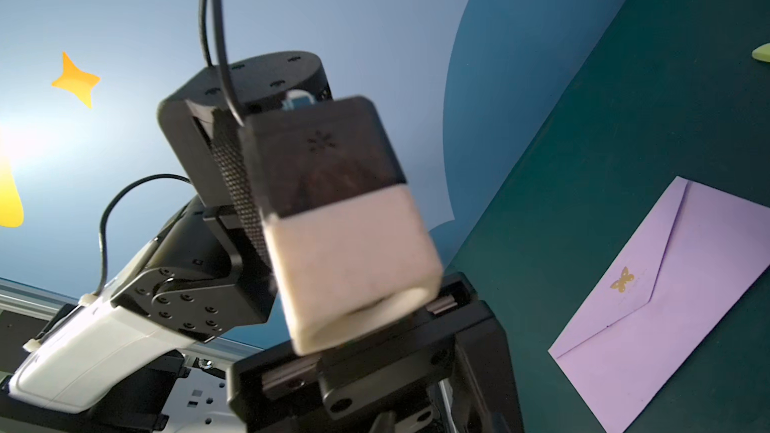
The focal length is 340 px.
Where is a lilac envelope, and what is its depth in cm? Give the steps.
Pixel: (707, 239)
Edges: (621, 251), (709, 330)
Span in pixels = √((709 - 621)² + (330 - 251)²) = 118 px
Real span ≈ 10.5 cm
Depth = focal length × real span / span in pixels = 340 × 10.5 / 118 = 30.3 cm
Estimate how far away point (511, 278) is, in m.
0.50
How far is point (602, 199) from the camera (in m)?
0.41
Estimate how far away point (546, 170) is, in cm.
52.5
